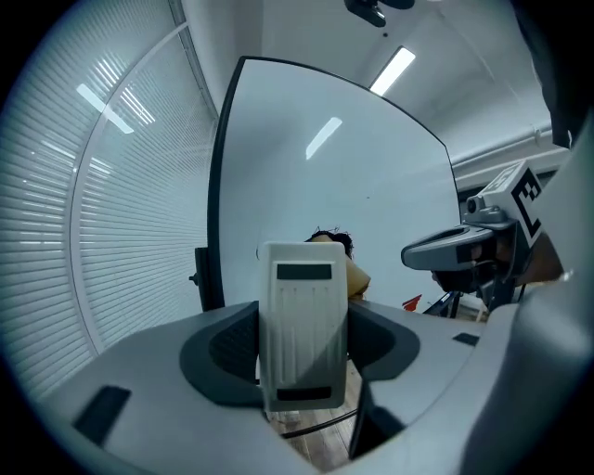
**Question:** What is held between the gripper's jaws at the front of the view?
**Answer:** The gripper is holding a pale, rectangular object with dark patches at its top and bottom.

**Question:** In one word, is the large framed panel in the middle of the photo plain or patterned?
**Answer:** Plain

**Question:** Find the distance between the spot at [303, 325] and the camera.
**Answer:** From the lens, the spot at [303, 325] is about 2.8 inches away.

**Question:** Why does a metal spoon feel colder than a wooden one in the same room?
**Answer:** Metal conducts heat away from your hand faster than wood does.

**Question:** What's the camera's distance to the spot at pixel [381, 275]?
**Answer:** The spot at pixel [381, 275] lies at roughly 13.6 inches from the camera.

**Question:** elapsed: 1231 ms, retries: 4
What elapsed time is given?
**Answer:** 1231 ms

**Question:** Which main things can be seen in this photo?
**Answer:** Whiteboard, window blinds, ceiling light, gripper, pale rectangular object, another gripper device

